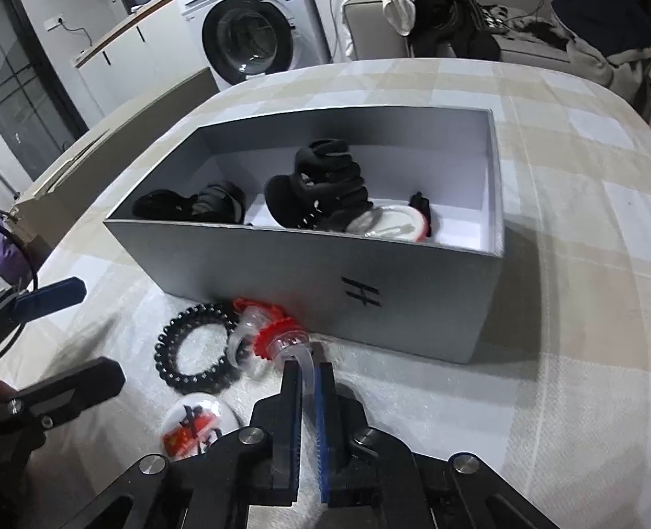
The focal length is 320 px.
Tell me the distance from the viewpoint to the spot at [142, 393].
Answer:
14.2cm
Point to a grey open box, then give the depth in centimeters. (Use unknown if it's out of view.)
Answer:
[404, 301], 10.0cm
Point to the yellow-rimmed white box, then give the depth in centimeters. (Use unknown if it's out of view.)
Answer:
unknown
